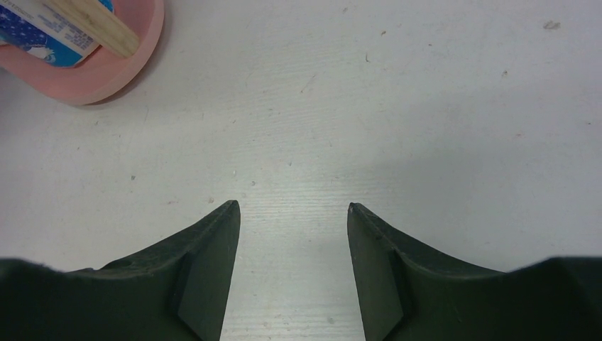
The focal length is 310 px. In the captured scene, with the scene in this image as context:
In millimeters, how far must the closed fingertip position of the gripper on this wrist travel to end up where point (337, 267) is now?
118

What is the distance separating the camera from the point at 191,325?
8.2cm

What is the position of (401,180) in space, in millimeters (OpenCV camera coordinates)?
(83, 9, 248)

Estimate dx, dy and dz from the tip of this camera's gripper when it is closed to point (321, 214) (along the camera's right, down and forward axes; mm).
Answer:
(22, 19, 109)

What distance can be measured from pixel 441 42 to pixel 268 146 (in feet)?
0.578

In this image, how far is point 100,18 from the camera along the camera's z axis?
26.9cm

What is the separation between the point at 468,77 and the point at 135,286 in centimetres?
27.9

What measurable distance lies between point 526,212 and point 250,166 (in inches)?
8.70

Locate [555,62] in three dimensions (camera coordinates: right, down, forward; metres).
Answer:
(0.202, -0.085, 0.239)

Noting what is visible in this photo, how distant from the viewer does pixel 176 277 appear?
71 mm

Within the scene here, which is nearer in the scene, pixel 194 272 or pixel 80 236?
pixel 194 272

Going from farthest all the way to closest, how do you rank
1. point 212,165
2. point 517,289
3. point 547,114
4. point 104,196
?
1. point 104,196
2. point 212,165
3. point 547,114
4. point 517,289

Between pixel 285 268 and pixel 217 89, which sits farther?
pixel 217 89

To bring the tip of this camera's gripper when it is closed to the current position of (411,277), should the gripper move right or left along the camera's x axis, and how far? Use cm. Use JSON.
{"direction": "right", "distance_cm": 2.8}

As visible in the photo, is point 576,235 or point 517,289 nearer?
point 517,289

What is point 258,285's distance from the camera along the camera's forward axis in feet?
0.845

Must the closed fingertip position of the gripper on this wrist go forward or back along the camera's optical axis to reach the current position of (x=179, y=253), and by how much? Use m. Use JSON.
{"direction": "back", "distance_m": 0.066}

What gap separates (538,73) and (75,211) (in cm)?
44.8

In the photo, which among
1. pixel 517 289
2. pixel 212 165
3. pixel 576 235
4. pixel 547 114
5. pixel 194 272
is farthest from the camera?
pixel 212 165

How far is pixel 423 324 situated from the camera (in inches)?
2.44

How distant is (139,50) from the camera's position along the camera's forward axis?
311 millimetres

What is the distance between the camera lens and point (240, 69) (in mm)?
309

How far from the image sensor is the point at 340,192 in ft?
0.847

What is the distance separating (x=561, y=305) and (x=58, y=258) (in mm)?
399

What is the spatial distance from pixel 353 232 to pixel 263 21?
263 millimetres

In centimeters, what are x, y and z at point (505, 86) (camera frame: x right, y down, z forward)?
(16.6, -6.7, 24.5)

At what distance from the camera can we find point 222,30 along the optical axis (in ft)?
1.068
